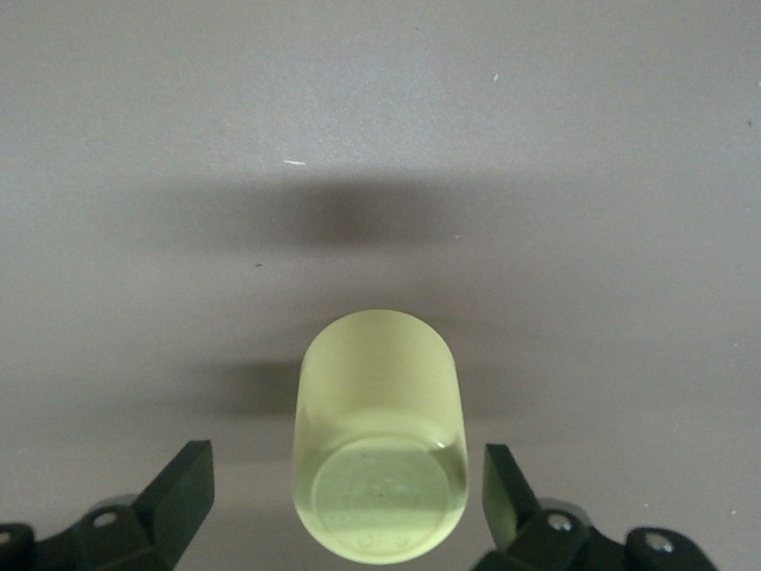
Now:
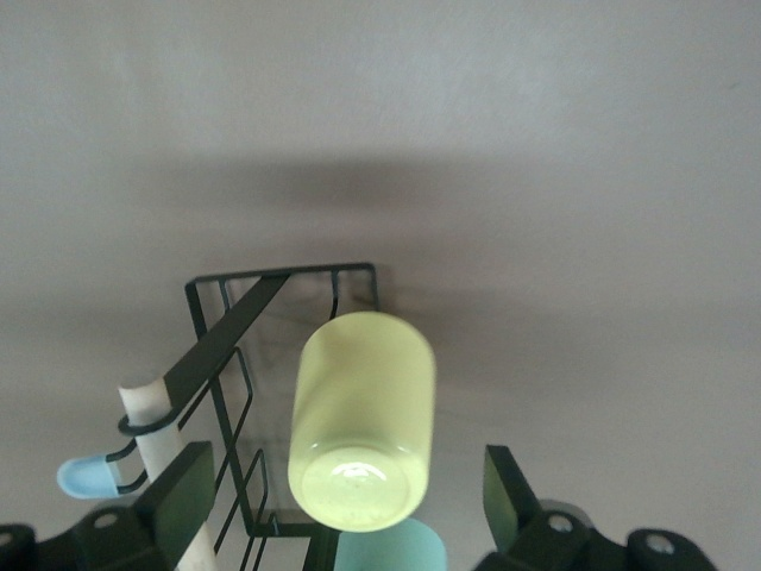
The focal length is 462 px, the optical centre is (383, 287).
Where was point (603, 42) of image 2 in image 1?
[81, 221]
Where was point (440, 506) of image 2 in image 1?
out of view
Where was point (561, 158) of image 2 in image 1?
[70, 360]
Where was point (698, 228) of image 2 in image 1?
[271, 434]
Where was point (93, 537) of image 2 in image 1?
on the gripper
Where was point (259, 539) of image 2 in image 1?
out of view
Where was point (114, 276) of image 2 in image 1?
out of view
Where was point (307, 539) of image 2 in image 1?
out of view
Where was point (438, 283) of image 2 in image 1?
out of view
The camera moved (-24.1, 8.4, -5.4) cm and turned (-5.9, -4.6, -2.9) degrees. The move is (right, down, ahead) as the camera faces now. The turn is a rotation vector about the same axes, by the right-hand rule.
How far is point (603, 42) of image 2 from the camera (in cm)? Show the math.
Match in image 1: (81, 221)
Lens distortion: small
With the camera's turn undone = (81, 221) rotated by (5.9, 4.6, 2.9) degrees = (130, 162)
Shift in x = 130 − 603 = -473 px
Pixels from centre = 130 − 383 = -253 px
Depth = (focal length × move right − pixels from centre × move ahead) / shift = (462 × (-24.1) − (-253) × (-5.4)) / (-473) = (-11134.2 − 1366.2) / (-473) = -12500.4 / (-473) = 26.4 cm
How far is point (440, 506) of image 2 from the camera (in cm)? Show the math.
Match in image 1: out of view, so can't triangulate
Estimated depth ≈ 37.4 cm
